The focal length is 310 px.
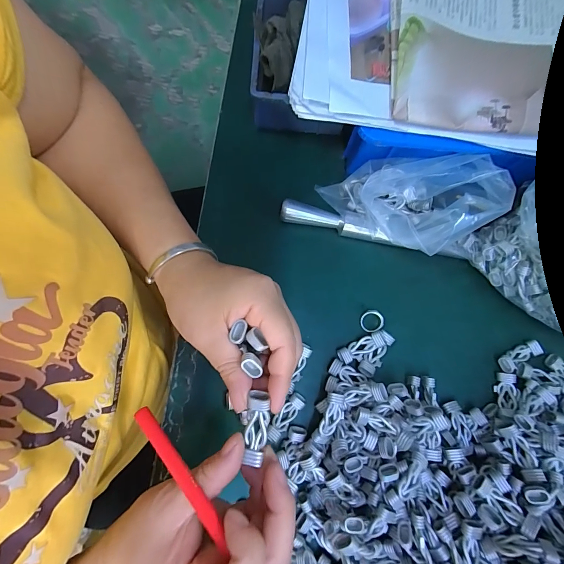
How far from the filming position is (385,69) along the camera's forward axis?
9.58 inches

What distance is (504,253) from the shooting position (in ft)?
0.900

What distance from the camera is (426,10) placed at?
0.233 meters

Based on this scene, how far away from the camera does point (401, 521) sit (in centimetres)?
23.8

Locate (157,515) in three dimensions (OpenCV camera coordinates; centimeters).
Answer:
(-7.1, 13.3, 17.7)

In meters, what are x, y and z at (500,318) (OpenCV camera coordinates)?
(0.219, 0.037, 0.311)

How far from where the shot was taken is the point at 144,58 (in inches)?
48.09

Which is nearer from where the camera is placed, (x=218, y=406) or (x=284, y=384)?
(x=284, y=384)

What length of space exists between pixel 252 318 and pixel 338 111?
16.7 centimetres

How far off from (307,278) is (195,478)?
0.195m

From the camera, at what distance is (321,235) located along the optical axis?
0.317m

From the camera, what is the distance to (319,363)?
0.955 feet

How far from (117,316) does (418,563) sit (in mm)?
284

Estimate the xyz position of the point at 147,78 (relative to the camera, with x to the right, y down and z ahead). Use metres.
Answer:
(-0.521, -0.788, 1.202)

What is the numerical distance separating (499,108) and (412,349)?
0.689 ft

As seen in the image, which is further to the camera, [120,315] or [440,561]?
[440,561]

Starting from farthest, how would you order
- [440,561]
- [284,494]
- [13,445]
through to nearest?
1. [440,561]
2. [284,494]
3. [13,445]

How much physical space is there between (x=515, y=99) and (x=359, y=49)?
124 mm

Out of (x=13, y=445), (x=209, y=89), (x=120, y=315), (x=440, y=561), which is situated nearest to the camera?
(x=13, y=445)

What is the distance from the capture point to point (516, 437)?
260 millimetres

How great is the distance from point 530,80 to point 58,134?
0.353 meters

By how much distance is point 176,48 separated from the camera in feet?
4.055

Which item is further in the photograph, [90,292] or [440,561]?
[440,561]
